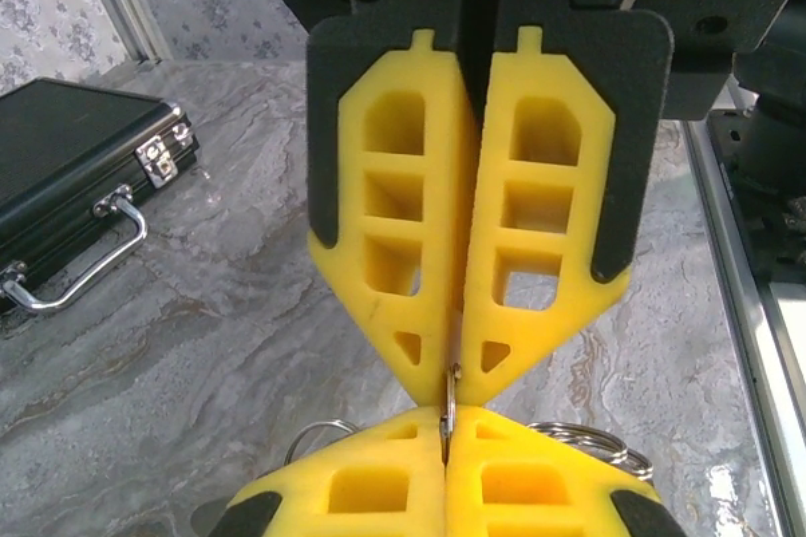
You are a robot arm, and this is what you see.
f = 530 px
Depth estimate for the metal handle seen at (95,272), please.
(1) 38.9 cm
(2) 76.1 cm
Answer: 1
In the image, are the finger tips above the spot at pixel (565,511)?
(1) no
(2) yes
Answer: 2
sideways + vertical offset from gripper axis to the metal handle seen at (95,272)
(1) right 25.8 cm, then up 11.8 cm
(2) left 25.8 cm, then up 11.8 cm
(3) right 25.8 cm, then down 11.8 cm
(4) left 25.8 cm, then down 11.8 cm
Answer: 4
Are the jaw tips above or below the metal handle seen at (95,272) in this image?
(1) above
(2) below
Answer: 2
